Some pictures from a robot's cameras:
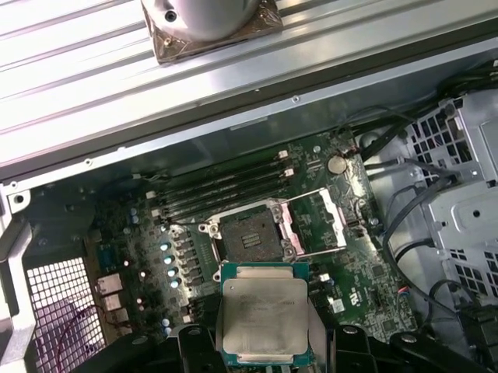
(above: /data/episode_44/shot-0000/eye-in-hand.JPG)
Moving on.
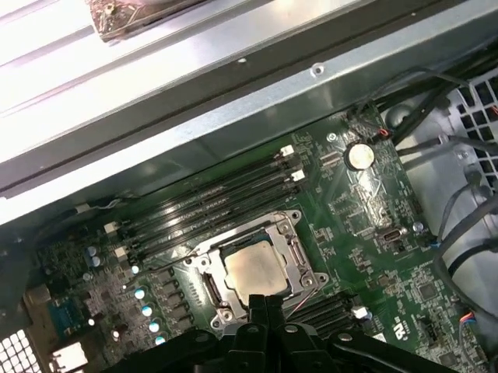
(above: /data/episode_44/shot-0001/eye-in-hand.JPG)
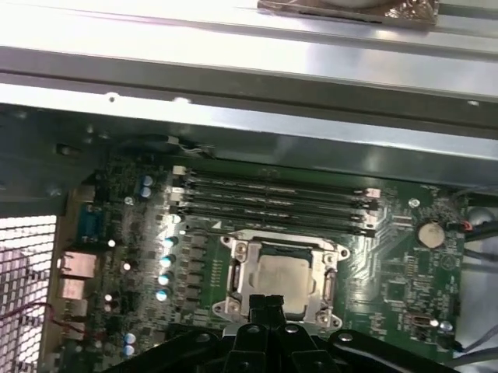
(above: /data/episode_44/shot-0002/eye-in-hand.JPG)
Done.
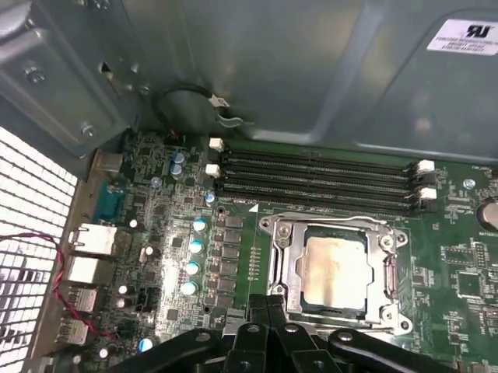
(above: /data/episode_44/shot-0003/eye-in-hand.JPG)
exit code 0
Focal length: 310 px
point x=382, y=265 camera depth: 20.1 cm
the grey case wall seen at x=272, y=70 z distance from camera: 16.7 cm
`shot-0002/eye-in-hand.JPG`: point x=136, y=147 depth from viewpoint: 23.0 cm
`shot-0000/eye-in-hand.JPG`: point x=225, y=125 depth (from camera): 19.7 cm
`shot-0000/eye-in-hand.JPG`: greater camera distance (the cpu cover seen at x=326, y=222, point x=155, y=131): the cpu cover seen at x=326, y=222
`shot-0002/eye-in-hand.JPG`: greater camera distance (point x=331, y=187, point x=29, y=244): point x=331, y=187
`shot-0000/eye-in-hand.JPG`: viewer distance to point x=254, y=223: 33.5 cm
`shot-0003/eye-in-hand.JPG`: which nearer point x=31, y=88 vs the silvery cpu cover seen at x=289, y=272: point x=31, y=88
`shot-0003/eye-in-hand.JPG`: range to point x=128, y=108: 18.0 cm
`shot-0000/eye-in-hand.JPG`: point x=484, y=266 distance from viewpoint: 29.1 cm
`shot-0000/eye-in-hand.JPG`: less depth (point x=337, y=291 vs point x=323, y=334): point x=323, y=334
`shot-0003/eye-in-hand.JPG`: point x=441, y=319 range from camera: 19.7 cm
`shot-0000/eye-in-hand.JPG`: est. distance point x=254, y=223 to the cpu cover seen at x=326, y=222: 7.8 cm
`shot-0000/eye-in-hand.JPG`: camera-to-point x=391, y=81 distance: 20.7 cm
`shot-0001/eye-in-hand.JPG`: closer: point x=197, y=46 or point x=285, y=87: point x=285, y=87
